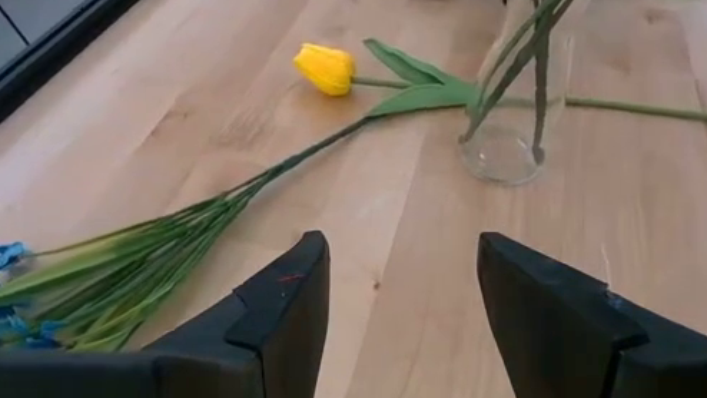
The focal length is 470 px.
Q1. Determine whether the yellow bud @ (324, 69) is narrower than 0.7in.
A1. No.

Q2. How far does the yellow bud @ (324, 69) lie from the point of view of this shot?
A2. It's roughly 13.1in from the lens.

